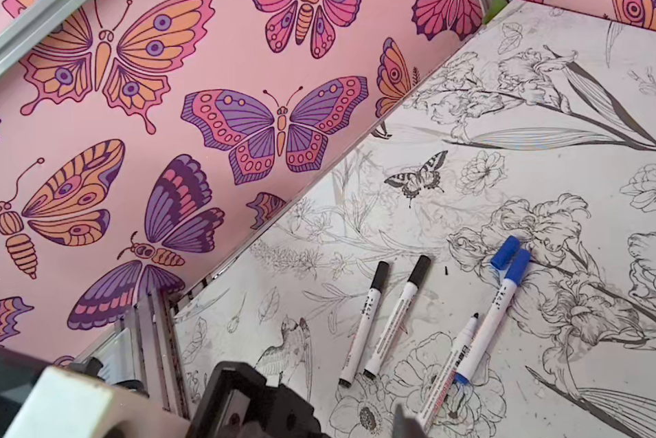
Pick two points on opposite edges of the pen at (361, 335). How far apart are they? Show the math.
Physical size ≈ 13.6 cm
Edge pixels: (344, 386), (386, 262)
Size in the image = √((386 - 344)² + (386 - 262)²) = 131 px
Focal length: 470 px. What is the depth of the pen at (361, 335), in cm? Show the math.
Distance = focal length · physical size / size in the image = 470 · 13.6 / 131 = 48.8 cm
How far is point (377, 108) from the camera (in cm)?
79.6
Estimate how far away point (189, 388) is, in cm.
60.3
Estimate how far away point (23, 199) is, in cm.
62.7
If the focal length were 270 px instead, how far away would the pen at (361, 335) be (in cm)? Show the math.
Distance = focal length · physical size / size in the image = 270 · 13.6 / 131 = 28.0 cm
